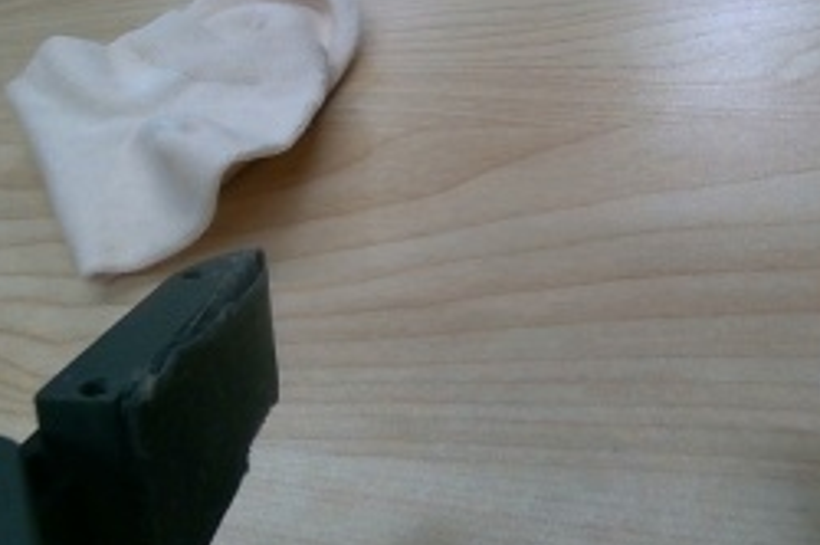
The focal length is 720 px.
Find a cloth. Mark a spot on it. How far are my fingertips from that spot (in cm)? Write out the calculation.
Where the fingertips would meet: pixel (550, 290), depth ≈ 11.2 cm
Cloth: pixel (145, 149), depth ≈ 17.0 cm
Ahead = object depth - fingertip depth = 17.0 - 11.2 = 5.8 cm
Right of the fingertips ≈ -9.2 cm
Down from the fingertips ≈ -3.0 cm
Total distance = √(ahead² + right² + down²) = √(5.8² + (-9.2)² + (-3.0)²) = 11.3 cm
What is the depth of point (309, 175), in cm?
18.0
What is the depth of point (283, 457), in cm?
13.1
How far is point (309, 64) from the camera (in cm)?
19.4
